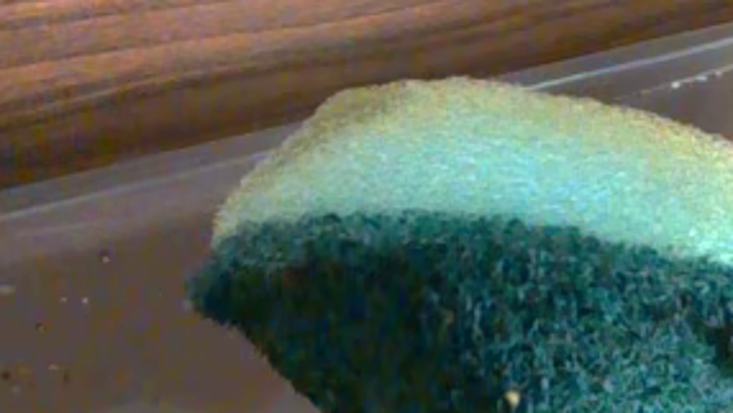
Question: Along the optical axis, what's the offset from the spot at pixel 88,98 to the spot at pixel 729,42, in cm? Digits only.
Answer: 3.7

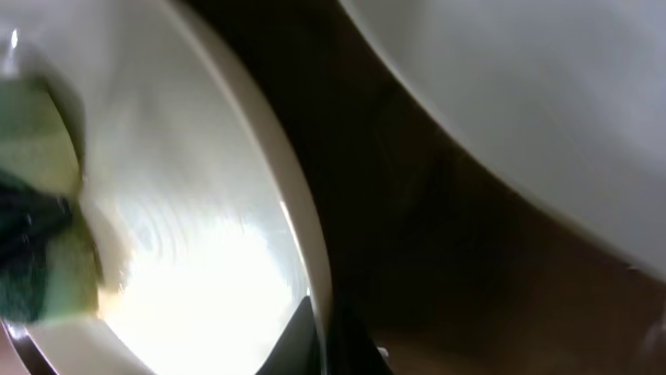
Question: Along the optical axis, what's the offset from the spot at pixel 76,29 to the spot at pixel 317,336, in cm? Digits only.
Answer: -4.1

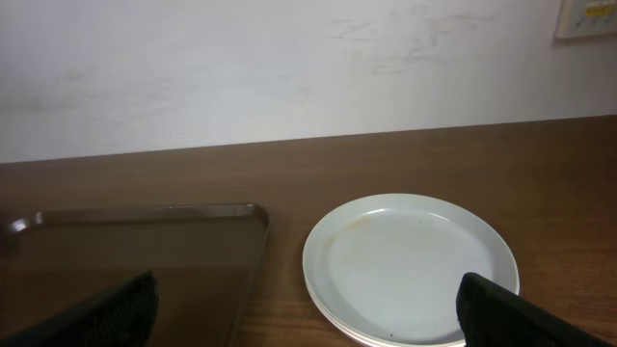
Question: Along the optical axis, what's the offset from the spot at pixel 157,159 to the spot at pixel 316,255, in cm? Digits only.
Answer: -32.3

